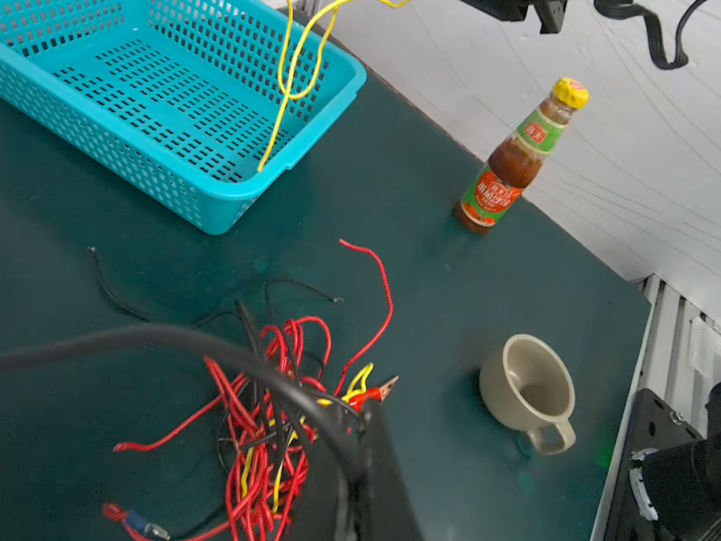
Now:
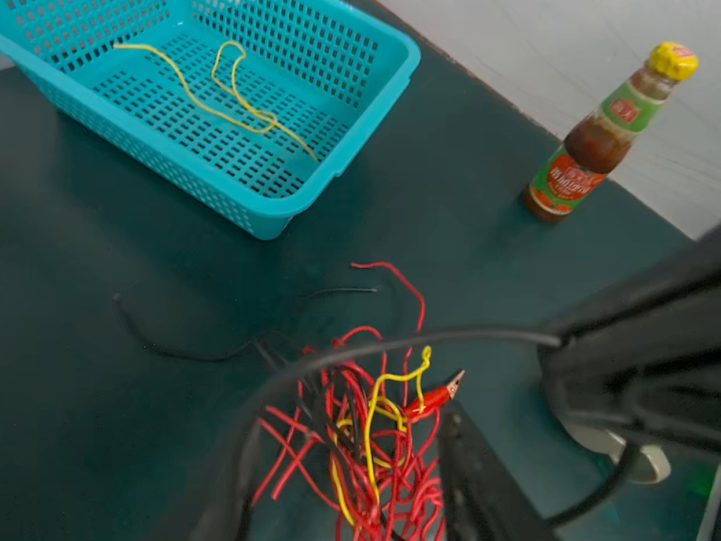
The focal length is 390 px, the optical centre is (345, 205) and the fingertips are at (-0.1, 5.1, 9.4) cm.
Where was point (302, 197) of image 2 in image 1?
[255, 182]
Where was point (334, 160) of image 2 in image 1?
[284, 155]
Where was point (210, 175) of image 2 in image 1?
[169, 159]
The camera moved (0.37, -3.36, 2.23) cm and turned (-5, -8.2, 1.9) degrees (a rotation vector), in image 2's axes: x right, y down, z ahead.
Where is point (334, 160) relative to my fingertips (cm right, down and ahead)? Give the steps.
Same point in image 1: (284, 155)
Lens distortion: small
Corrected for the turn = (284, 155) rotated by (5, 8.2, -1.9) degrees = (338, 122)
Disparity in y = 122 − 160 = -38 px
Pixels from centre = 122 − 205 = -83 px
Depth = (focal length × move down − pixels from centre × move ahead) ÷ disparity = (390 × (-3.36) − (-83) × 2.23) ÷ (-38) = (-1310.4 − (-185.09)) ÷ (-38) = -1125.31 ÷ (-38) = 29.6 cm
Right of the camera ≈ -0.9 cm
Down from the camera ≈ -3.2 cm
From the fingertips = (right, down, depth) − fingertips = (-0.9, -3.2, 29.6) − (-0.1, 5.1, 9.4) = (-0.8, -8.3, 20.2) cm
Between the fingers? no
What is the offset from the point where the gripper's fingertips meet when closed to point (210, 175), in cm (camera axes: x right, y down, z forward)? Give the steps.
Same point in image 1: (169, 159)
Lens distortion: small
Corrected for the turn = (169, 159) rotated by (5, 8.2, -1.9) degrees = (229, 132)
Disparity in y = 132 − 175 = -43 px
Pixels from centre = 132 − 205 = -73 px
Depth = (focal length × move down − pixels from centre × move ahead) ÷ disparity = (390 × (-3.36) − (-73) × 2.23) ÷ (-43) = (-1310.4 − (-162.79)) ÷ (-43) = -1147.61 ÷ (-43) = 26.7 cm
Right of the camera ≈ -9.2 cm
Down from the camera ≈ -1.9 cm
From the fingertips = (right, down, depth) − fingertips = (-9.2, -1.9, 26.7) − (-0.1, 5.1, 9.4) = (-9.1, -7.0, 17.3) cm
Between the fingers? no
